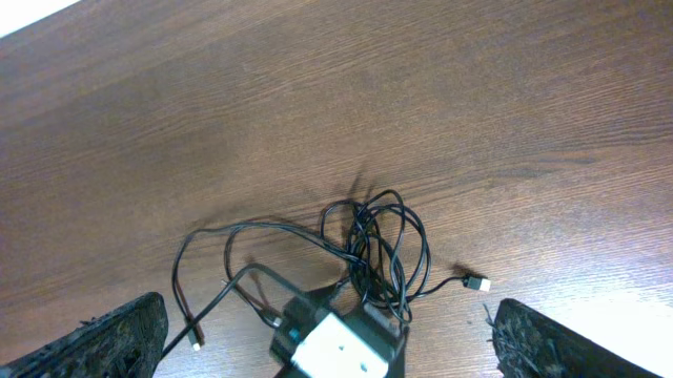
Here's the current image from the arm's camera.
camera-to-point x=153, y=196 minus camera-to-point x=504, y=227?
Answer:
4.0 inches
Depth estimate for point x=558, y=289, please.
Answer:
13.0 inches
Does point x=481, y=216 appear closer to the camera than point x=172, y=81 in this picture?
Answer:
yes
Tell me the distance between point x=504, y=227 and point x=153, y=196.
Answer:
16.7 inches
Need depth of point x=131, y=294 from the camera.
Answer:
17.4 inches
How far from the camera would you say point x=111, y=146 is?
Answer:
18.5 inches
Point x=481, y=216 and point x=131, y=294: distance?
Answer:
17.3 inches
